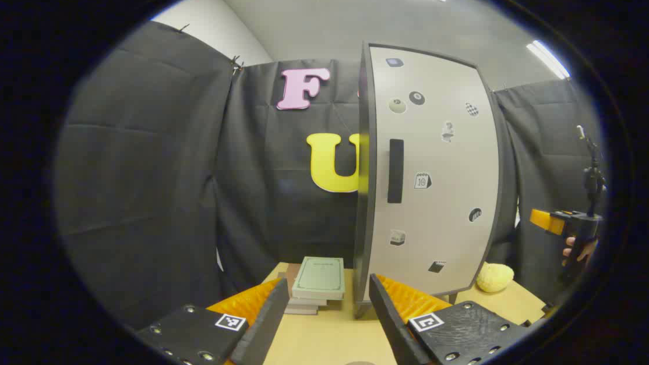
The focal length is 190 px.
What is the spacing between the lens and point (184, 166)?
66.5 centimetres

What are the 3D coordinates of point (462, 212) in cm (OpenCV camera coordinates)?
(33.4, 7.9, 35.6)

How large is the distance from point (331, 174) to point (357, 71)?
746 mm

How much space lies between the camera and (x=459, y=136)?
0.348 m

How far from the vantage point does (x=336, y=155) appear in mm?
858

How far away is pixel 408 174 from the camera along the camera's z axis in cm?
36.7

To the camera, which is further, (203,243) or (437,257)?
(203,243)

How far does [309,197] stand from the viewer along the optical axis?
85.4cm

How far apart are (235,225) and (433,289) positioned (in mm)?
899

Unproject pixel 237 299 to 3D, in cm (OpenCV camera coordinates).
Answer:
(-5.9, 8.8, 9.1)

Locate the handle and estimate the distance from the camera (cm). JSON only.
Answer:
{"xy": [395, 170], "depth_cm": 33.9}

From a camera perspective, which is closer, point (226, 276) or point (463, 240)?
point (463, 240)

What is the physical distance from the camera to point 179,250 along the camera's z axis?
56.9 centimetres

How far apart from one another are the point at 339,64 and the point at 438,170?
39.52 inches

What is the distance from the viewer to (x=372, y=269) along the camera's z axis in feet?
1.277

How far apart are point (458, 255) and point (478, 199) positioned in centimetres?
17.4

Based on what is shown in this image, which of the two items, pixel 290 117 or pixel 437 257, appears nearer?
pixel 437 257

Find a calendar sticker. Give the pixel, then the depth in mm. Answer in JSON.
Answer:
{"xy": [422, 180], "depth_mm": 364}

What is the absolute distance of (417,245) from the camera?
0.373 meters
